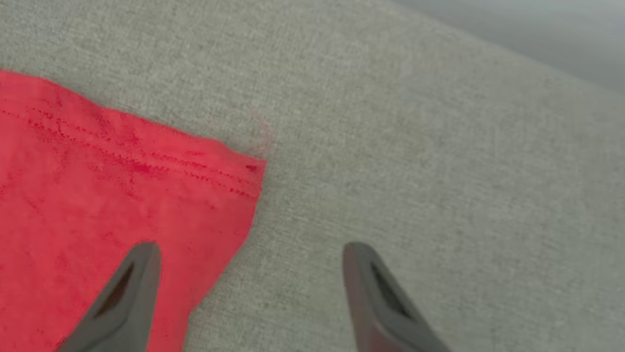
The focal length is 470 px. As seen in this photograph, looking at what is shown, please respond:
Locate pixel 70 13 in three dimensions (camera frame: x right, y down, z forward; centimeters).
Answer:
(-10.1, -6.8, 18.7)

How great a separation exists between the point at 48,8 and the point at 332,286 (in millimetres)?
164

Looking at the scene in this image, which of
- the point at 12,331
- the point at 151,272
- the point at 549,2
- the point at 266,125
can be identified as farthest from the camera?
the point at 549,2

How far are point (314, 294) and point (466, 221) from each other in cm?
7.5

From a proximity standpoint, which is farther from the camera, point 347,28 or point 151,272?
point 347,28

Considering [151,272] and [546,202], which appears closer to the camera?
[151,272]

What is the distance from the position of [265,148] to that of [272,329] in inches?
2.91

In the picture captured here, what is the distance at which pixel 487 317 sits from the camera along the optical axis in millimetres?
201

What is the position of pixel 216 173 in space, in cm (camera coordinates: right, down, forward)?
(-3.9, -0.1, 18.4)

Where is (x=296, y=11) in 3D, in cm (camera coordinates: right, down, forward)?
(-0.8, -7.3, 21.7)

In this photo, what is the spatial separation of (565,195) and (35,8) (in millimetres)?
246

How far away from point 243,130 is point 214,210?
1.43 inches

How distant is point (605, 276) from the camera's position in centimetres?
22.3

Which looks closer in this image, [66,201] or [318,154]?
[66,201]

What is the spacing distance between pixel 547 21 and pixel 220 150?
30.2 cm

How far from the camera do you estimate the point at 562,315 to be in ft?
0.695

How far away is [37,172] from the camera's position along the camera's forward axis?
166 millimetres

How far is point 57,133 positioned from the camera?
6.72 inches

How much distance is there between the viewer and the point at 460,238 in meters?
0.207

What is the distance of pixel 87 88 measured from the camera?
179 mm

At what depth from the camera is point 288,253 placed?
0.606 ft

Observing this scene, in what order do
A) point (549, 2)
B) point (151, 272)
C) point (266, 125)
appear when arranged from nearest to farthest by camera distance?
point (151, 272)
point (266, 125)
point (549, 2)

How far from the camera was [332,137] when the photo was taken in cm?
20.3
